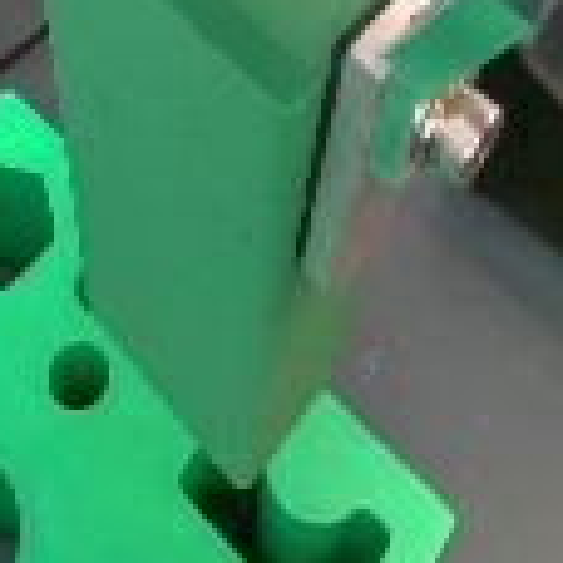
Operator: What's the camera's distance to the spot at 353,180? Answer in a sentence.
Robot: Relative to the camera, the spot at 353,180 sits at a depth of 126 millimetres.
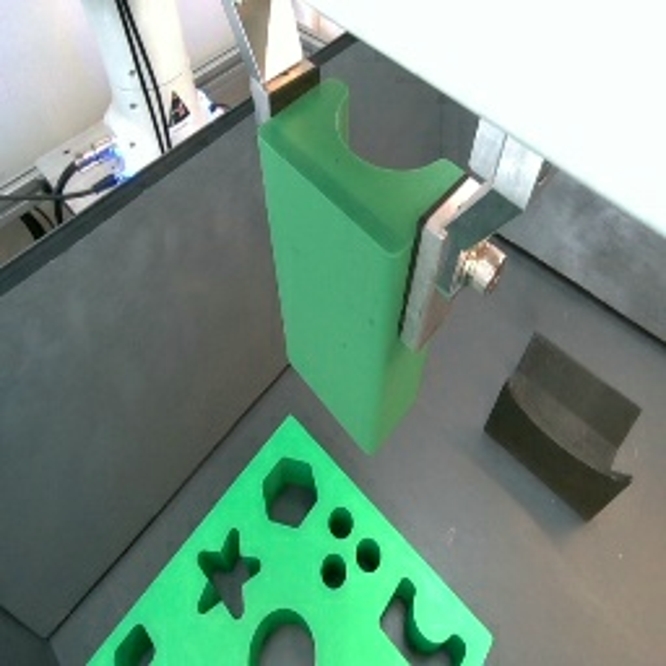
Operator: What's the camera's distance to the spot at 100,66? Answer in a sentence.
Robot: Relative to the camera, the spot at 100,66 sits at a depth of 792 millimetres.
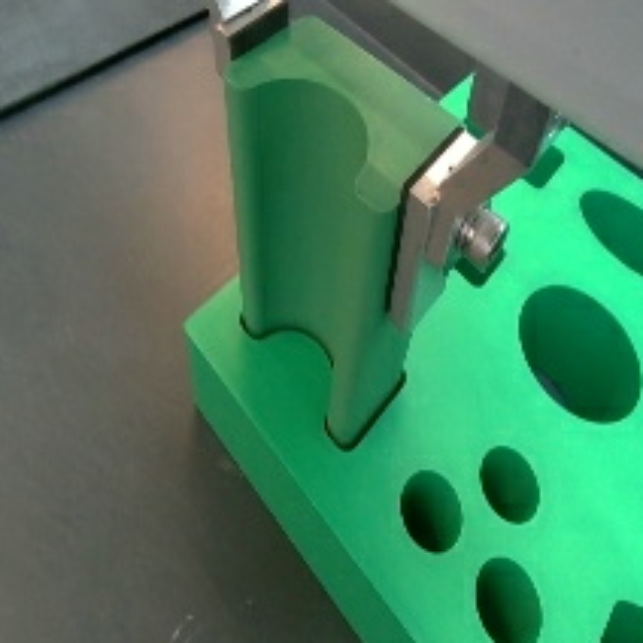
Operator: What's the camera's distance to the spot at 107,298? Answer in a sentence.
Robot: Relative to the camera, the spot at 107,298 sits at a depth of 247 millimetres.
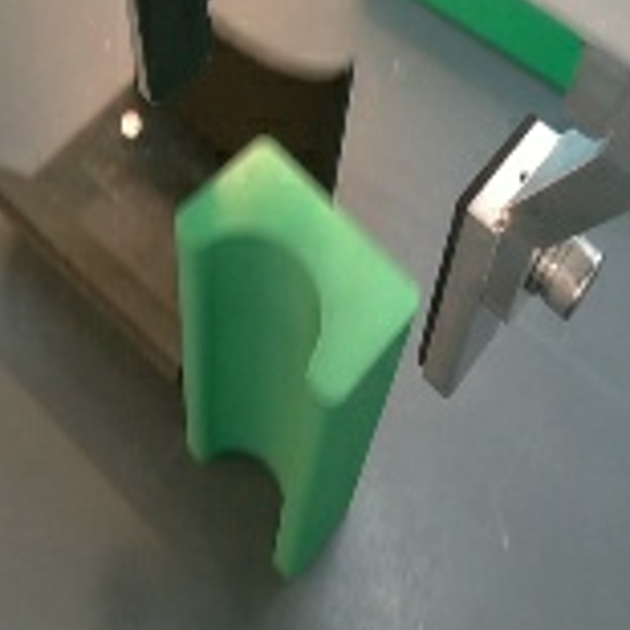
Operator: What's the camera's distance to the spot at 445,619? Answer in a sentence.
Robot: Relative to the camera, the spot at 445,619 sits at a depth of 231 millimetres.
